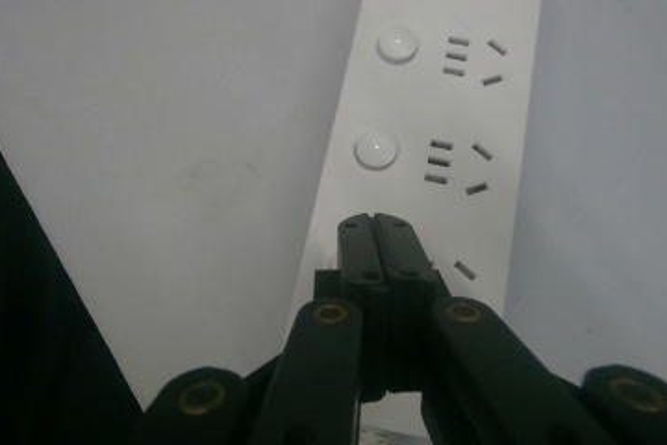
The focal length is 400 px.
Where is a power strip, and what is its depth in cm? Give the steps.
Location: (425, 154)
Opposite edges: (328, 148), (519, 172)
Apparent size = √((519 - 328)² + (172 - 148)²) = 193 px
Real size ≈ 6.6 cm
Distance = focal length × real size / apparent size = 400 × 6.6 / 193 = 13.7 cm
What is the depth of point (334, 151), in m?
0.14
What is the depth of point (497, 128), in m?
0.14
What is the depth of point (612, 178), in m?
0.17
